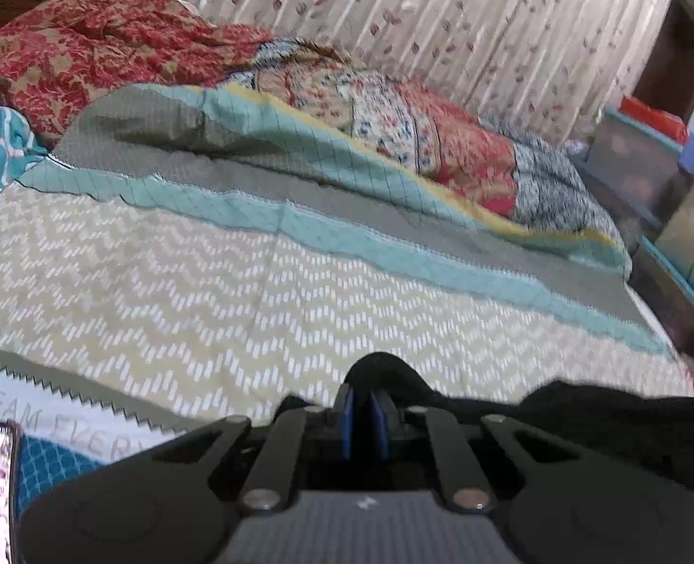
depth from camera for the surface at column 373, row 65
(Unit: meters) About 1.112 meters
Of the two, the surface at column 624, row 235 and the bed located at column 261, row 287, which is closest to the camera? The bed located at column 261, row 287
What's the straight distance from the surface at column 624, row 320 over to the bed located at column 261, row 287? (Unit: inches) About 30.1 inches
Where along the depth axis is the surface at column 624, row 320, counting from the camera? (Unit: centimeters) About 62.2 centimeters
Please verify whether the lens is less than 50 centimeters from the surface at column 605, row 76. Nope
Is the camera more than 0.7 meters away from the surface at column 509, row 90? Yep
